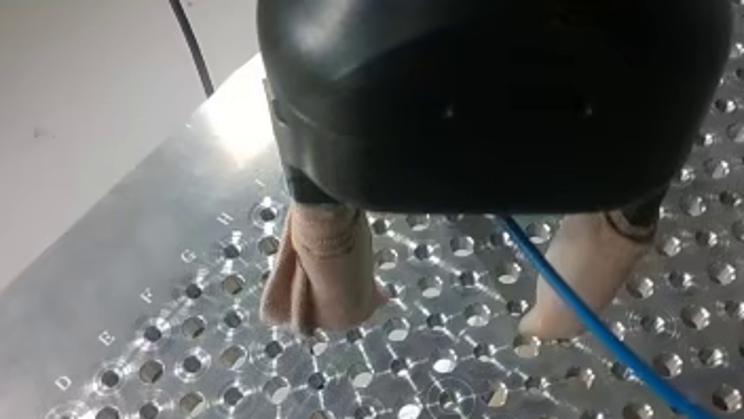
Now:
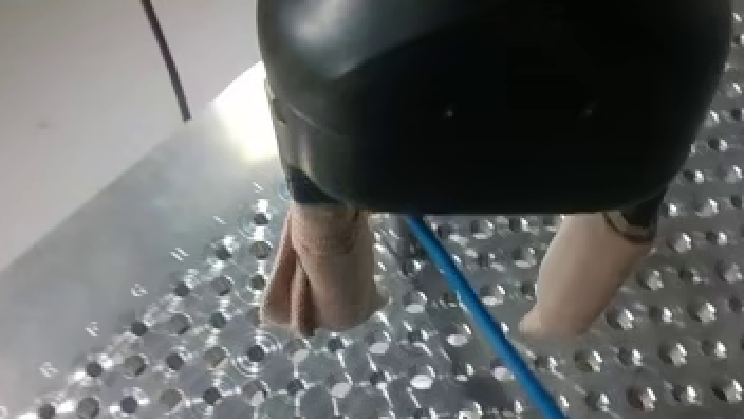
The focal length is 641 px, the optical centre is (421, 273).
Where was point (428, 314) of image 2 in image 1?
[444, 298]
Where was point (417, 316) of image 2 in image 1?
[434, 300]
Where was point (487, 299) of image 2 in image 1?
[503, 278]
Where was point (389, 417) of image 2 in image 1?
[415, 404]
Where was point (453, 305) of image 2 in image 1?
[469, 287]
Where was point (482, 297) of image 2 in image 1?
[499, 276]
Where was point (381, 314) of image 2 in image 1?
[398, 300]
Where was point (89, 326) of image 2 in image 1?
[102, 336]
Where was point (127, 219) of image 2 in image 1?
[131, 225]
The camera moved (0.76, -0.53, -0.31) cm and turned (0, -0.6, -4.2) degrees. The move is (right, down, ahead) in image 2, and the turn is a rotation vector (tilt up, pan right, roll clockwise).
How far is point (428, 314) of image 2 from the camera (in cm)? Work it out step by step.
In image 1: (444, 298)
Lens distortion: small
With the camera's turn undone = (444, 298) rotated by (0, 0.6, 4.2) degrees = (449, 300)
Parallax in x = 449 - 428 = 21 px
Pixels from centre = 449 - 421 = 28 px
Depth = (focal length · move right - pixels from centre · move ahead) / parallax = (641 · 0.76 - 28 · (-0.31)) / 21 = (487.16 - (-8.68)) / 21 = 495.84 / 21 = 23.6 cm
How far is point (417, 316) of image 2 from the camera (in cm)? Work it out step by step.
In image 1: (434, 300)
Lens distortion: small
With the camera's turn undone = (434, 300) rotated by (0, 0.6, 4.2) degrees = (439, 301)
Parallax in x = 439 - 417 = 22 px
Pixels from centre = 439 - 421 = 18 px
Depth = (focal length · move right - pixels from centre · move ahead) / parallax = (641 · 0.76 - 18 · (-0.31)) / 22 = (487.16 - (-5.58)) / 22 = 492.74 / 22 = 22.4 cm
